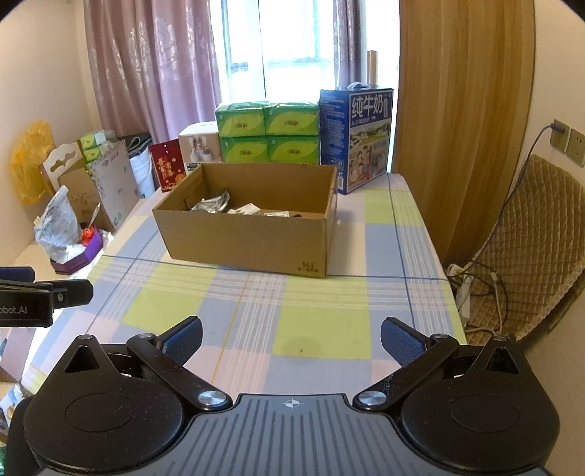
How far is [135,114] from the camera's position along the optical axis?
56.51 inches

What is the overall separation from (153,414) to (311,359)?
347mm

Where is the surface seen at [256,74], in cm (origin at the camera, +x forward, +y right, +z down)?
(141.2, -20.6, -109.2)

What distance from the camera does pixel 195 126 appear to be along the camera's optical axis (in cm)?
69.0

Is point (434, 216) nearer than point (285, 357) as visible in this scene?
No

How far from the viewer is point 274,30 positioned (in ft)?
4.042

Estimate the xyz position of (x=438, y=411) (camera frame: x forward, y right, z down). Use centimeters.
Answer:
(4.7, 3.3, 3.5)

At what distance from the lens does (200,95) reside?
52.99 inches

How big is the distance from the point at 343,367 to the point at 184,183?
0.479 m

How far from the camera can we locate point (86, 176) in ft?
3.161

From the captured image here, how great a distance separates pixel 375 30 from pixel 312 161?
0.672 m

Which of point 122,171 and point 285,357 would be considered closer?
point 285,357

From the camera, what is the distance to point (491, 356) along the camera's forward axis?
0.208ft

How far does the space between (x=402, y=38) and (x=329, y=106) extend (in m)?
0.309

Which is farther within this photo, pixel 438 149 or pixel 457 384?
pixel 438 149

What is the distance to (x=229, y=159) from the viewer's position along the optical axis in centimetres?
69.3

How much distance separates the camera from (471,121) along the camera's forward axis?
627 mm

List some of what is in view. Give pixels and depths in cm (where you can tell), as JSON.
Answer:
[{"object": "open cardboard box", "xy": [249, 241], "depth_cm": 46.3}, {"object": "plaid tablecloth", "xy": [318, 330], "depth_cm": 40.7}, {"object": "crumpled silver foil bag", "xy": [212, 203], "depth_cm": 60.8}, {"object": "quilted chair", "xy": [527, 241]}, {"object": "blue milk carton", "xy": [360, 139], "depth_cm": 63.2}, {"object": "box stand green tissue packs", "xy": [270, 130], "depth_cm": 62.3}]
